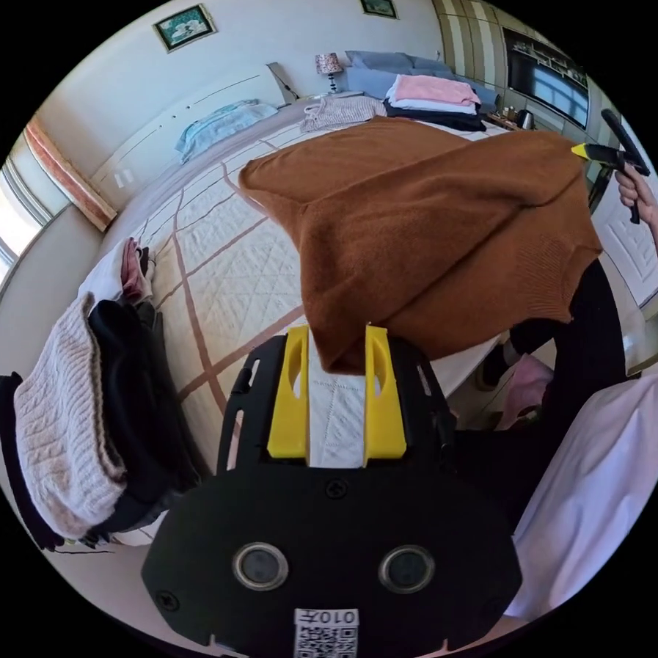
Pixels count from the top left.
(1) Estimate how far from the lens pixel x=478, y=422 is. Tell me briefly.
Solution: The depth of pixel x=478, y=422 is 65.0 centimeters.
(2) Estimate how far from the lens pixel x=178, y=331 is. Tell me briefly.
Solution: The depth of pixel x=178, y=331 is 26.4 centimeters.
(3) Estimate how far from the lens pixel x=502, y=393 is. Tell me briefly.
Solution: The depth of pixel x=502, y=393 is 65.8 centimeters.
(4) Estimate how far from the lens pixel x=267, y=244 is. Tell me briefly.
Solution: The depth of pixel x=267, y=244 is 28.8 centimeters.
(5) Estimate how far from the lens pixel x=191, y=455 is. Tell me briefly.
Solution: The depth of pixel x=191, y=455 is 18.3 centimeters.
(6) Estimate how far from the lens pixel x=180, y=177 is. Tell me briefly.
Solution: The depth of pixel x=180, y=177 is 79.4 centimeters.
